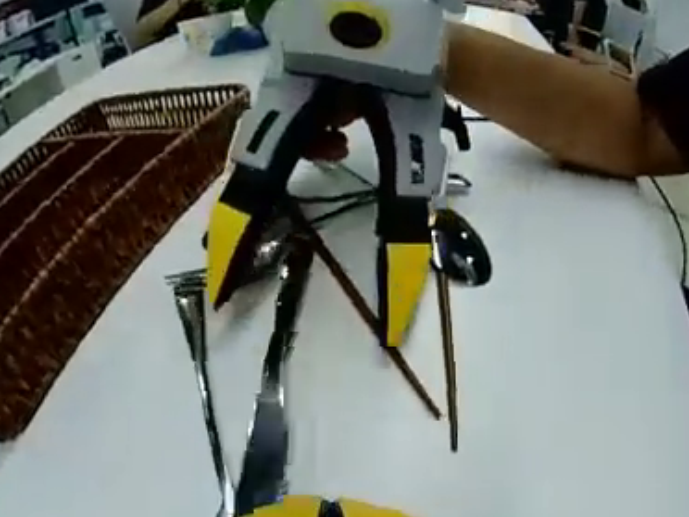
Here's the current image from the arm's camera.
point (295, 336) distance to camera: 193 millimetres
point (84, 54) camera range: 2086 millimetres
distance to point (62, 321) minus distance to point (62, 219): -67 millimetres
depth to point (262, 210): 187 millimetres
